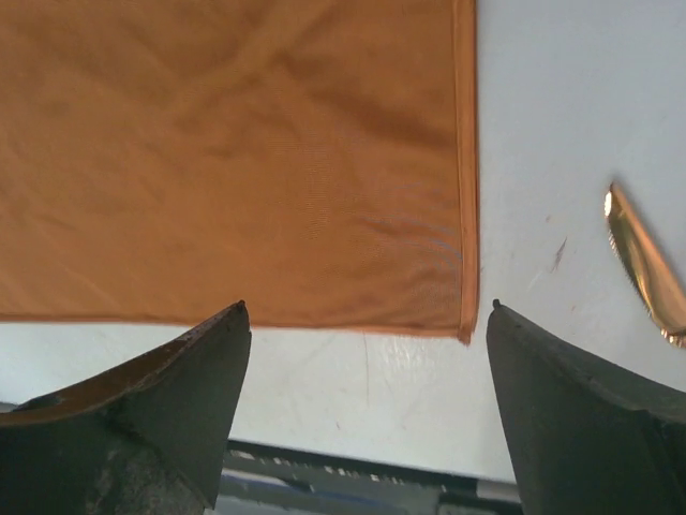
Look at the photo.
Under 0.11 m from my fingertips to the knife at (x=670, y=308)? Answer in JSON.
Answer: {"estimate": false}
